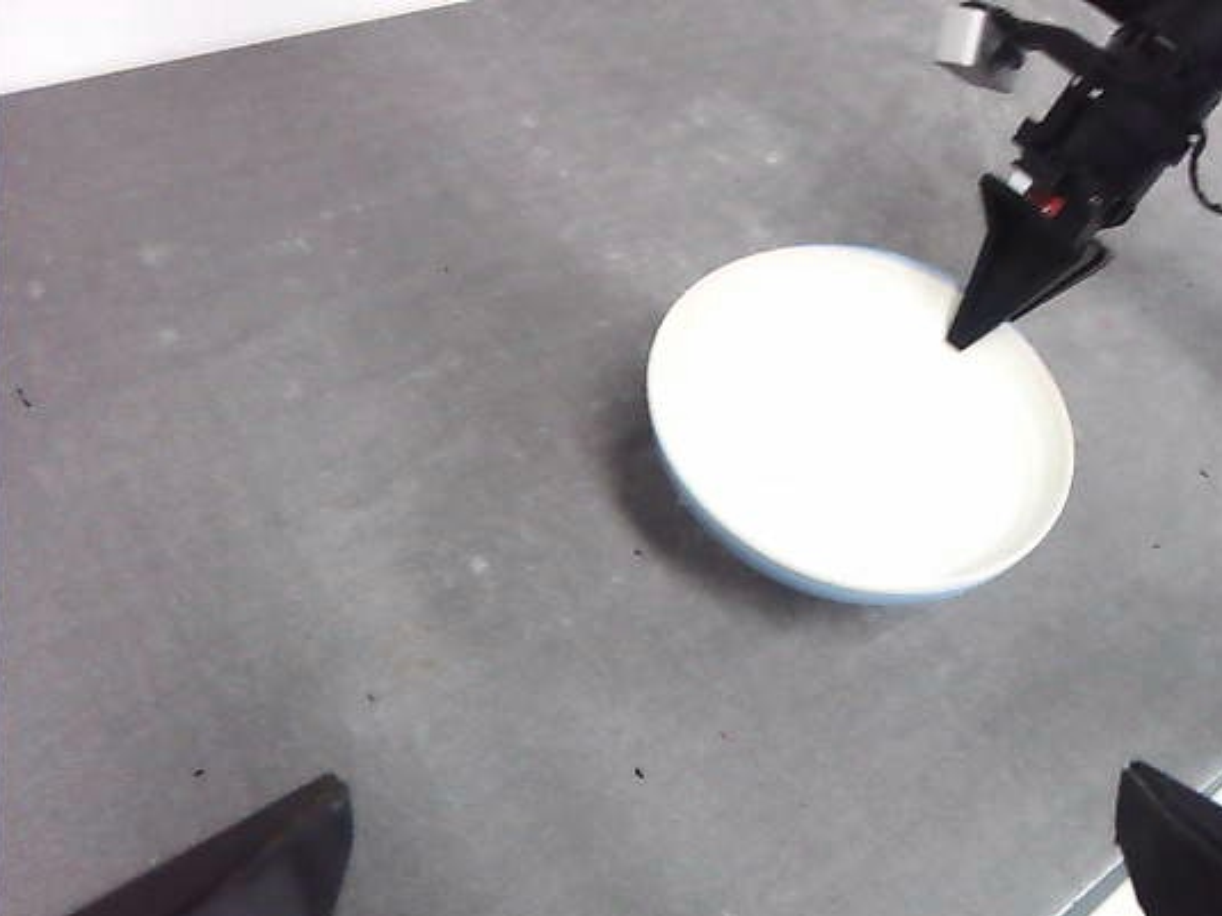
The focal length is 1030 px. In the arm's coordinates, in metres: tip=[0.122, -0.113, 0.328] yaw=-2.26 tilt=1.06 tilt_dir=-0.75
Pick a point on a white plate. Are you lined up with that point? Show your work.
White plate: at (859, 412)
Where the gripper would land if lowered vertically: below the image
Gap right in the image ~ 0.089 m
Gap up in the image ~ 0.352 m
Image right, in the arm's axes = (cos(yaw), sin(yaw)) = (cos(-2.26), sin(-2.26)) = (-0.636, -0.772)
Image up, in the arm's axes = (-sin(yaw), cos(yaw)) = (0.772, -0.636)
Move = gap right * image right + gap up * image up = 0.089 * (-0.636, -0.772) + 0.352 * (0.772, -0.636) = (0.215, -0.293) m
Target = tip + move = (0.122, -0.113) + (0.215, -0.293) = (0.337, -0.406) m
Length of the move = sqrt(0.215**2 + (-0.293)**2) = 0.363 m
Lined up (within 0.02 m)? 0.363 >= 0.02, so no
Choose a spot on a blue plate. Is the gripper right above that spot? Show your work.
Blue plate: at (759, 551)
Where the gripper would land if lowered vertically: below the image
Gap right in the image ~ 0.034 m
Gap up in the image ~ 0.251 m
Image right, in the arm's axes = (cos(yaw), sin(yaw)) = (cos(-2.26), sin(-2.26)) = (-0.636, -0.772)
Image up, in the arm's axes = (-sin(yaw), cos(yaw)) = (0.772, -0.636)
Move = gap right * image right + gap up * image up = 0.034 * (-0.636, -0.772) + 0.251 * (0.772, -0.636) = (0.172, -0.186) m
Target = tip + move = (0.122, -0.113) + (0.172, -0.186) = (0.294, -0.299) m
Length of the move = sqrt(0.172**2 + (-0.186)**2) = 0.253 m
Lined up (within 0.02 m)? 0.253 >= 0.02, so no
